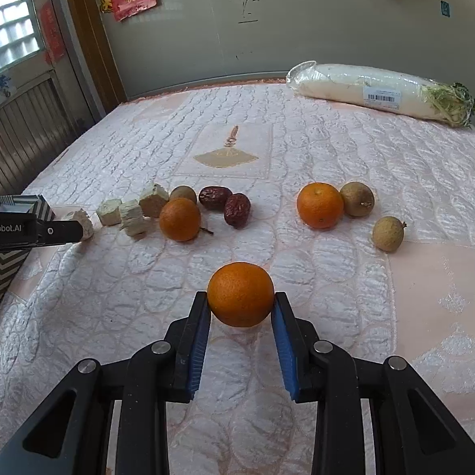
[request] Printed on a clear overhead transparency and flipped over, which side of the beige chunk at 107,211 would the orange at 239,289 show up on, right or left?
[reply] Left
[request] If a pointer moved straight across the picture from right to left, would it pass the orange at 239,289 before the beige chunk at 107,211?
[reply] Yes
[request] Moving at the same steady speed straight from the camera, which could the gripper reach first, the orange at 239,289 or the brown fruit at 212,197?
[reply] The orange
